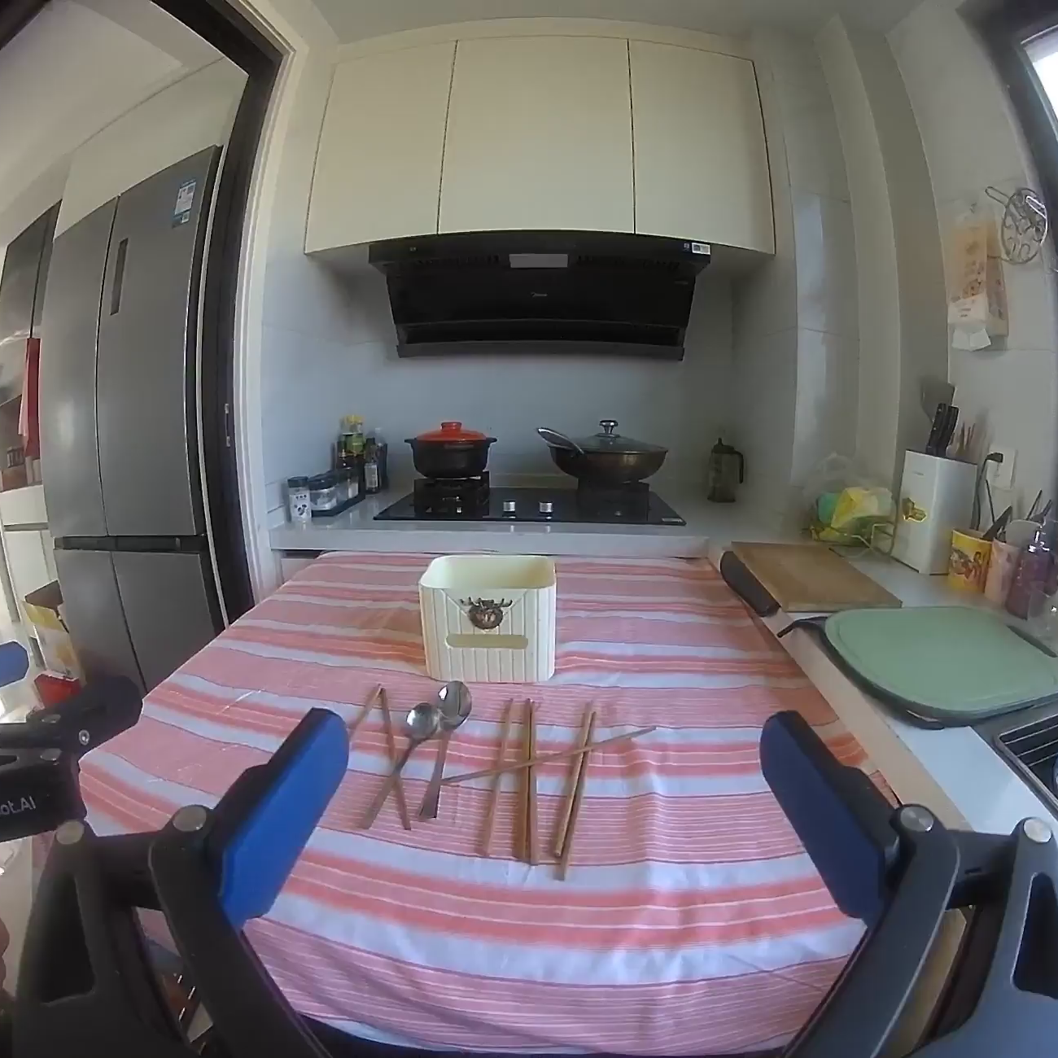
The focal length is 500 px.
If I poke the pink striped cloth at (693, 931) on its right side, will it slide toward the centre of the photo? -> yes
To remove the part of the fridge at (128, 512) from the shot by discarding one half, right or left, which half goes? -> left
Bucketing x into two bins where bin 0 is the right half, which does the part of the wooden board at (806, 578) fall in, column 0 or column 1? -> column 0
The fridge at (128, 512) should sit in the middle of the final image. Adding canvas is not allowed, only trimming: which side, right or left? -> right
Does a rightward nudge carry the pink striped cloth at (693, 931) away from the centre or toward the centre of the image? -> away from the centre
